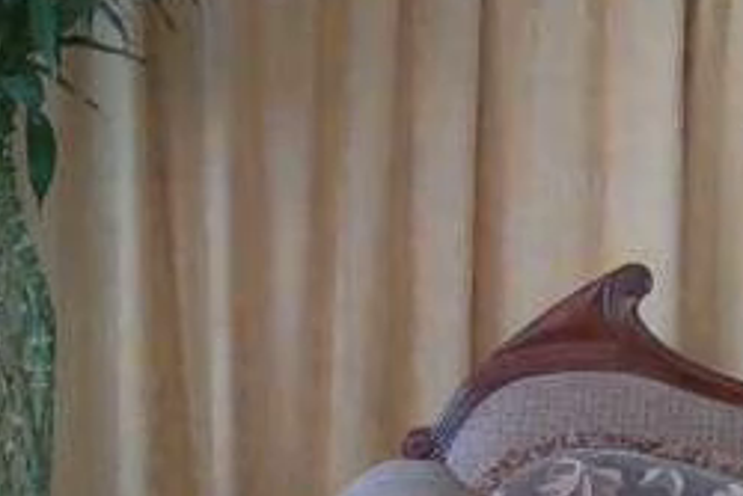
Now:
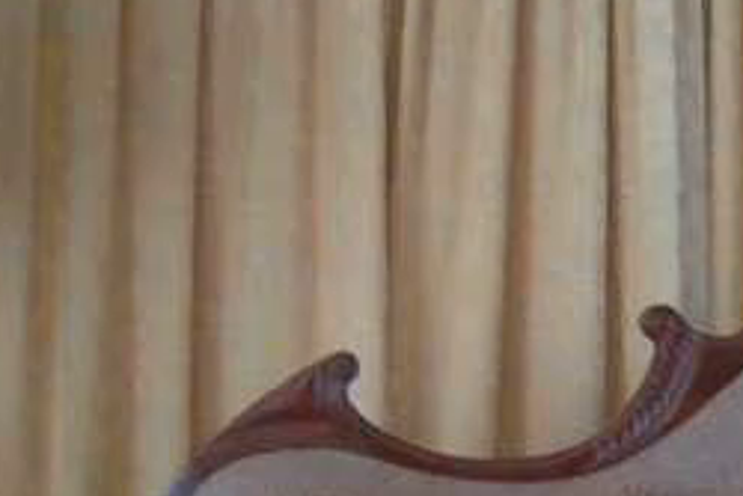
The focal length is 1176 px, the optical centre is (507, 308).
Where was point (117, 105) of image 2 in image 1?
[398, 1]
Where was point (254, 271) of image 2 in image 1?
[538, 177]
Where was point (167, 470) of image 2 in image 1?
[448, 387]
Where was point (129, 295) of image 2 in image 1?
[410, 202]
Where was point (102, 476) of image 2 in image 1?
[383, 391]
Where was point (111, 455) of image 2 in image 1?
[391, 369]
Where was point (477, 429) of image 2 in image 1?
out of view
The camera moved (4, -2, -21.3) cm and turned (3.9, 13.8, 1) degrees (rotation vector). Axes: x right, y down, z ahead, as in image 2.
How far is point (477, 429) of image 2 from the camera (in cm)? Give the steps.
In image 1: out of view, so can't triangulate
Depth ≈ 253.6 cm
